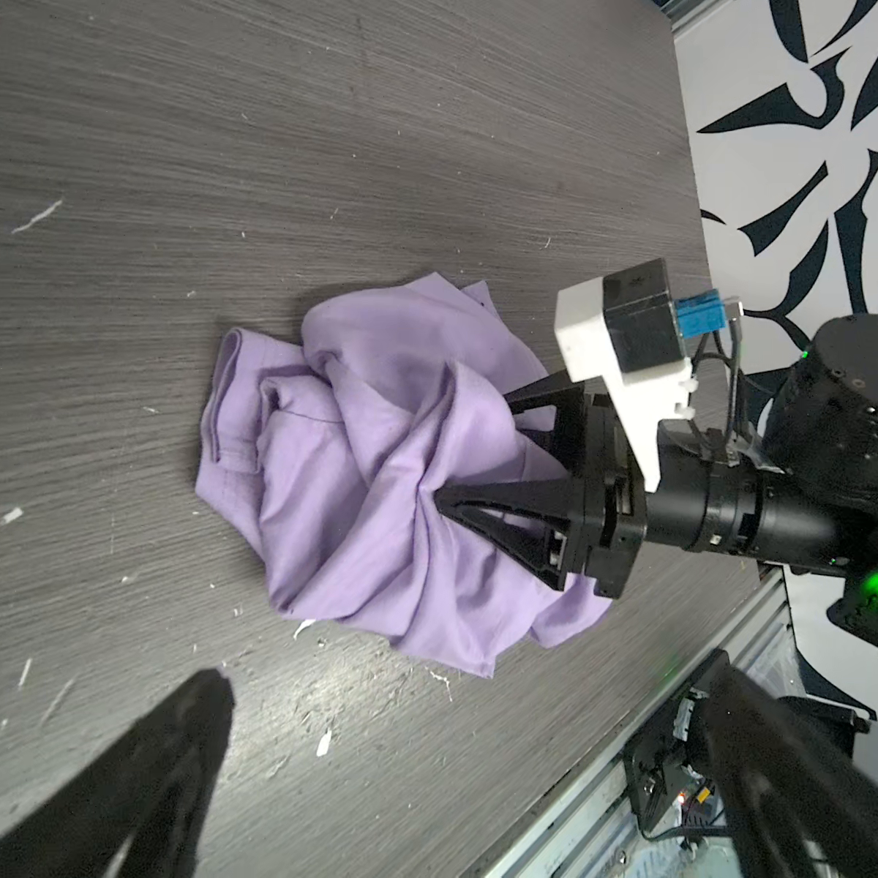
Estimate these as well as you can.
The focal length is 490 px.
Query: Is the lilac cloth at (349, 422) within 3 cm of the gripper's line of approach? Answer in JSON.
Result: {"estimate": false}
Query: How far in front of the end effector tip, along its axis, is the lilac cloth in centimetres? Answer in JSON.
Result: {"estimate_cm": 15.3}
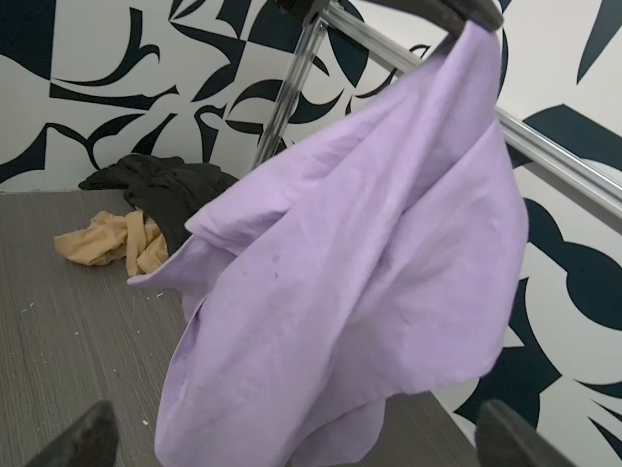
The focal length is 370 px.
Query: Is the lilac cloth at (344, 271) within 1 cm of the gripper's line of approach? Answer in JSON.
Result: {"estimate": false}
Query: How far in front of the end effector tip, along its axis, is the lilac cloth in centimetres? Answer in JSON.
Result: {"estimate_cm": 8.4}
